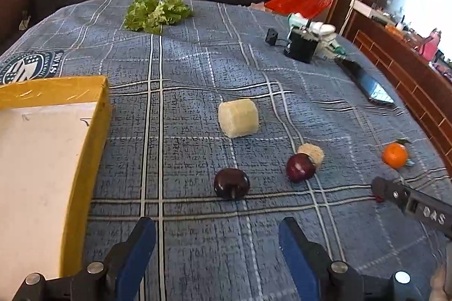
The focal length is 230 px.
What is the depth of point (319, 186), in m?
0.218
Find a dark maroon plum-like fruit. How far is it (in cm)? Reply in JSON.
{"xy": [232, 184], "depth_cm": 18.2}
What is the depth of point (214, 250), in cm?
16.3
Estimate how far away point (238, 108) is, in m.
0.218
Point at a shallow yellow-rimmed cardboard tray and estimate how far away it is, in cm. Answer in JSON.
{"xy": [27, 138], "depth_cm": 18.7}
